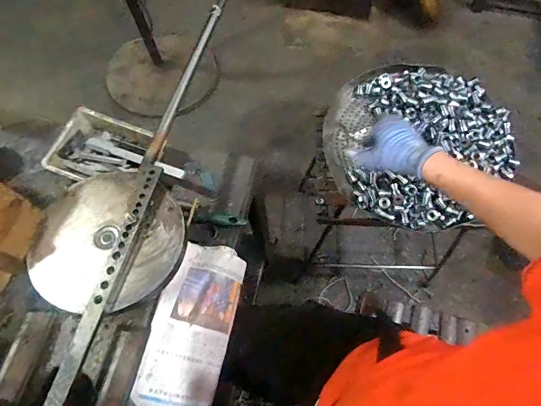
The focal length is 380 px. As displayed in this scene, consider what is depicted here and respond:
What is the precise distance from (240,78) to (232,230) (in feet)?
5.996

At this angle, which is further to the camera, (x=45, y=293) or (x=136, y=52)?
(x=136, y=52)

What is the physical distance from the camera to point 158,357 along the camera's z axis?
0.569m

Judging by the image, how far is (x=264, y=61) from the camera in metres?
2.199

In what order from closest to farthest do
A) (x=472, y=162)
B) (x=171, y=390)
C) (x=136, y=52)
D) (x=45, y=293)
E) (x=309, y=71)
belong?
1. (x=45, y=293)
2. (x=171, y=390)
3. (x=472, y=162)
4. (x=136, y=52)
5. (x=309, y=71)

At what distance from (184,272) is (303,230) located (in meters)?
0.827

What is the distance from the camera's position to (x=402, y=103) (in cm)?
76.4

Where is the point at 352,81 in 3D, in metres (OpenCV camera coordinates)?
(0.187, -0.271, 0.827)

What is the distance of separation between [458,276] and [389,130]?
0.970 meters

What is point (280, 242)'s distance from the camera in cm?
142.5

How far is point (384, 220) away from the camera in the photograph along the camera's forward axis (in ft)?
2.291

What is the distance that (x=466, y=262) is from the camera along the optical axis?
49.42 inches

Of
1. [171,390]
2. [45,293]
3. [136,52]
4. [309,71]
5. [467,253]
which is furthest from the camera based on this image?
[309,71]

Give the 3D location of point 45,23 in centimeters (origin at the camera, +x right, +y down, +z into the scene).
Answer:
(-118.0, -96.0, 214.7)

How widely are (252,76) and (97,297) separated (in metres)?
2.013

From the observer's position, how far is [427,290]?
4.335 ft

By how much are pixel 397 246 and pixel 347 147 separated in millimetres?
710

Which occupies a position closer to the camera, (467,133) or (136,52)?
(467,133)

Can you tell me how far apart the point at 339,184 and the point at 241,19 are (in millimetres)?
1697

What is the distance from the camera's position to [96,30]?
222.4cm

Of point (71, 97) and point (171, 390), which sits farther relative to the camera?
point (71, 97)

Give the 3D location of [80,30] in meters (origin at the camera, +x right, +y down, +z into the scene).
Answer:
(-1.030, -0.953, 2.203)

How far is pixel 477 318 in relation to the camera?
1270mm
